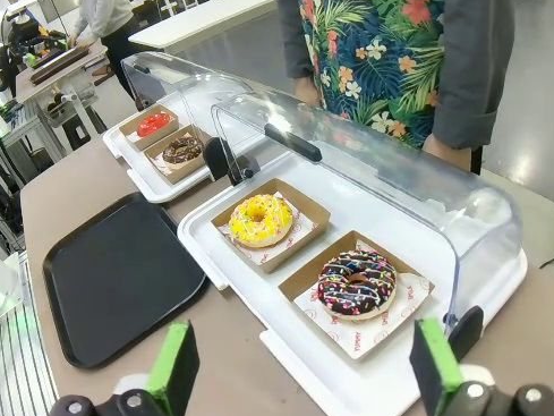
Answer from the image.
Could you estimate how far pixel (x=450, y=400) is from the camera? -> 91 millimeters.
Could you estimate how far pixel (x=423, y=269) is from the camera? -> 493 millimeters.
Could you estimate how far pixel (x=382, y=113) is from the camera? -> 678 millimeters.
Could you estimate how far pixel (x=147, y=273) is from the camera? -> 632 millimeters.
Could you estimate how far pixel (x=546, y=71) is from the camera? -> 2238 millimeters.
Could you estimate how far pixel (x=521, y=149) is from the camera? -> 1804 millimeters.
